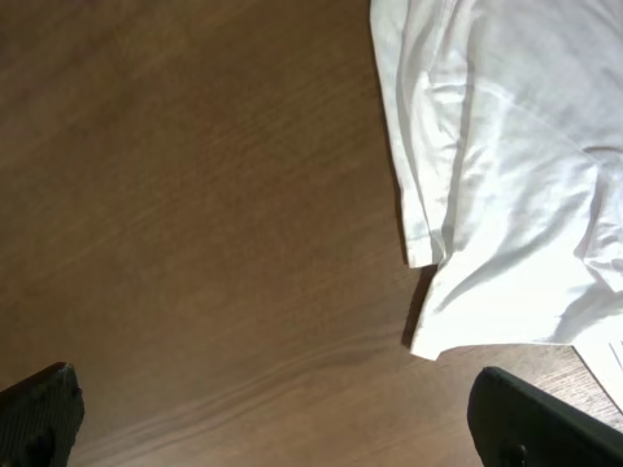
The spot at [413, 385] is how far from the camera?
13.0 inches.

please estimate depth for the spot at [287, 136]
12.4 inches.

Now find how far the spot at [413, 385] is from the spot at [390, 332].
1.8 inches.

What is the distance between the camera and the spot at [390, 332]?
12.9 inches.

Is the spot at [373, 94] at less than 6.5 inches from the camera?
No.

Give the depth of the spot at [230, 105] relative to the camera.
12.3 inches.

